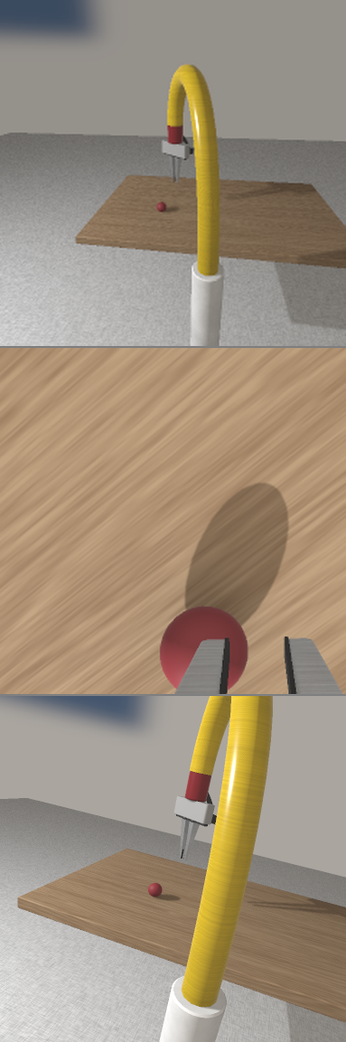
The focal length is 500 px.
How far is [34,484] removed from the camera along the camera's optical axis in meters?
0.240

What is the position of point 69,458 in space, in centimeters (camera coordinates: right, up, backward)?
(-4.6, 2.8, -23.4)

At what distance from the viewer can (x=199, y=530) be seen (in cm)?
23.5

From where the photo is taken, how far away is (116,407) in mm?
225

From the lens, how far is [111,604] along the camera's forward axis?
0.825ft

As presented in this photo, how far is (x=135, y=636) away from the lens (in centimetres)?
25.4

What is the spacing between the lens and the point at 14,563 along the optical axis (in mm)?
252

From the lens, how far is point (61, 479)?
237mm

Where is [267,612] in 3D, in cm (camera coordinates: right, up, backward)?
(4.6, -4.4, -24.2)

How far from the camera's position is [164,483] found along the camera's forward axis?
0.758 ft

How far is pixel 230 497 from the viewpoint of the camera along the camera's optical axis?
0.228 meters

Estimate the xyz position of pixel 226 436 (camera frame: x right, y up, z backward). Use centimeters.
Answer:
(2.4, 3.8, -22.1)
